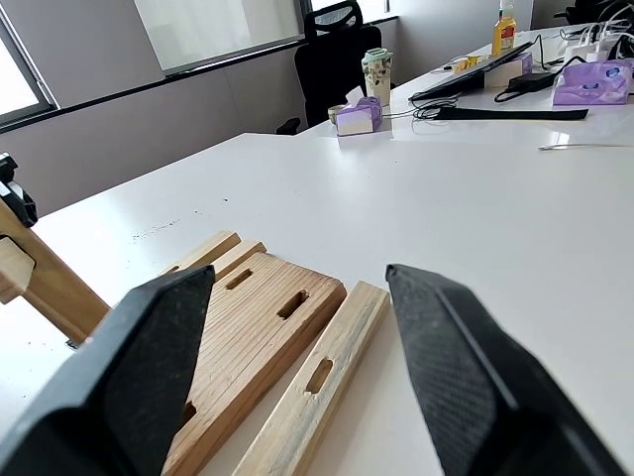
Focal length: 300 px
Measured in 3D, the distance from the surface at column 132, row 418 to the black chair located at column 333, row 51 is 180.7 cm.
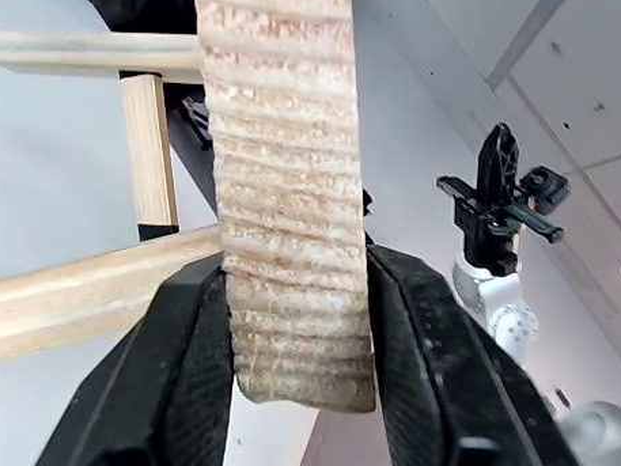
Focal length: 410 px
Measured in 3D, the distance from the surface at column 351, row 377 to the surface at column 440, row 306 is 2.6 cm.
